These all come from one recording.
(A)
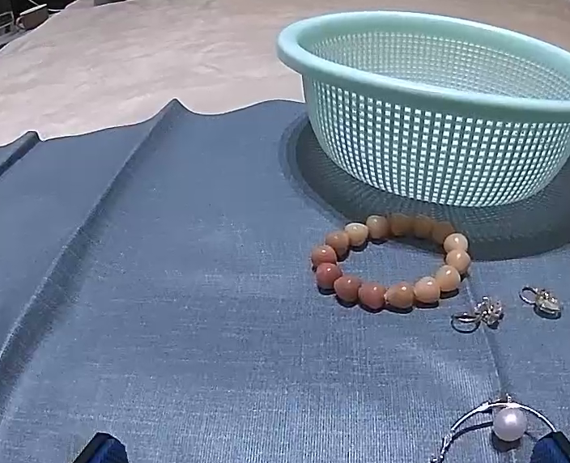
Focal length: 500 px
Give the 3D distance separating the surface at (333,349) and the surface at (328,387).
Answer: 1.9 centimetres.
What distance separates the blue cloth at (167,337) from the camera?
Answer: 20.5 centimetres.
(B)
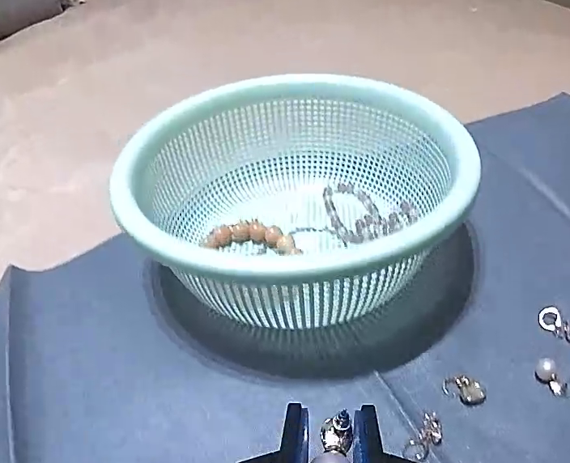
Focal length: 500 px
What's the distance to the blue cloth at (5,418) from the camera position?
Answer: 23.4 centimetres.
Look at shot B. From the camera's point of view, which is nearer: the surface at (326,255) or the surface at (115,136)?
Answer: The surface at (326,255).
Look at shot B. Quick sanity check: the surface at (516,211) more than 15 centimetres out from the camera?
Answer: Yes.
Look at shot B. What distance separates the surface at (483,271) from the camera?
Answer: 29.7 centimetres.
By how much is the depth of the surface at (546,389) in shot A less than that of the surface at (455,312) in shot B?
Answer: 10.7 centimetres.
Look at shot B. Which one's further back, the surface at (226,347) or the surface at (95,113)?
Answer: The surface at (95,113).
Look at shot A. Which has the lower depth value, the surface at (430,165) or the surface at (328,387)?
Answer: The surface at (328,387).
